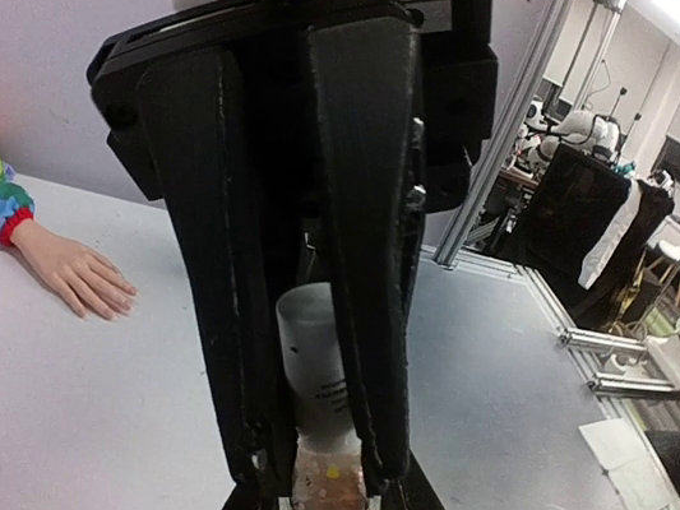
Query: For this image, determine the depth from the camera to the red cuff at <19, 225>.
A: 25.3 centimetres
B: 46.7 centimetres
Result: B
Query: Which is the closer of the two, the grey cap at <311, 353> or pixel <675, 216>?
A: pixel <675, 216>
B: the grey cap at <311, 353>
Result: B
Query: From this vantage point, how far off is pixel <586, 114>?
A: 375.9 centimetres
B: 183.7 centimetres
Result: B
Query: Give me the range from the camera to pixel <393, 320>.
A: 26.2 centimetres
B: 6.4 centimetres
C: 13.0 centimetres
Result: B
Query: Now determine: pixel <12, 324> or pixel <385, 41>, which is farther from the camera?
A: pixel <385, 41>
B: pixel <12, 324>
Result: B
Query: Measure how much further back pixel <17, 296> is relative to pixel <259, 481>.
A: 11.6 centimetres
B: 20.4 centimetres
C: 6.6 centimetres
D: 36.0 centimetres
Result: D
